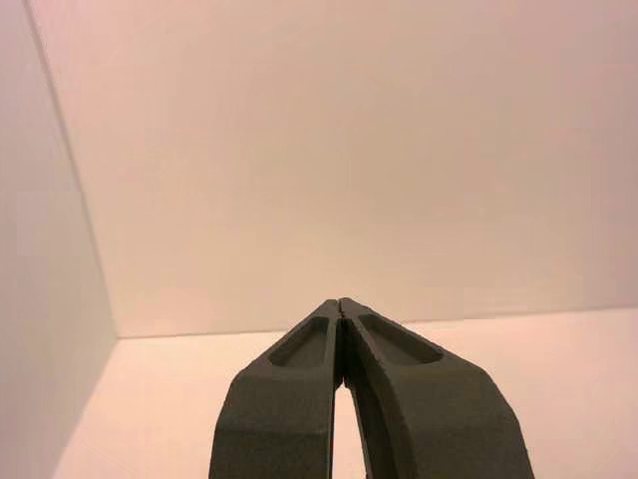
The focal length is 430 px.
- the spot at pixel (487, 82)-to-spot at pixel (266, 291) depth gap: 10 centimetres
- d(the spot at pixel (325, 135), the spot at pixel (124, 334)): 39 centimetres
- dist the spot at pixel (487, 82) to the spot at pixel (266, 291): 37 centimetres
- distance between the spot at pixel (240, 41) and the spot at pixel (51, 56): 19 centimetres
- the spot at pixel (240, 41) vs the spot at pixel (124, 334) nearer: the spot at pixel (240, 41)
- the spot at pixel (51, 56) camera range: 43 centimetres
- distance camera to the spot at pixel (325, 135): 49 centimetres
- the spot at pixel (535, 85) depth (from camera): 48 centimetres
